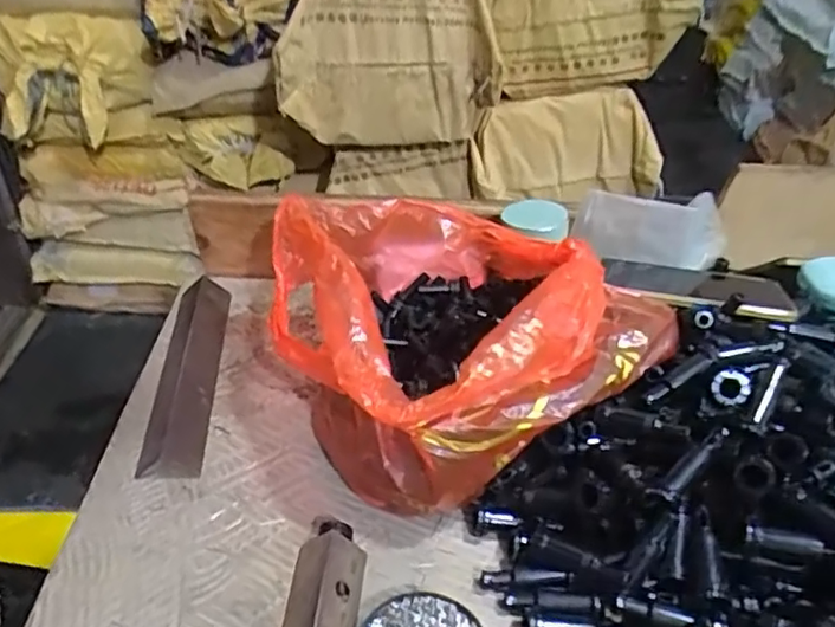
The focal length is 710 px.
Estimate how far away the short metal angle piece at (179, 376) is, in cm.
63.3
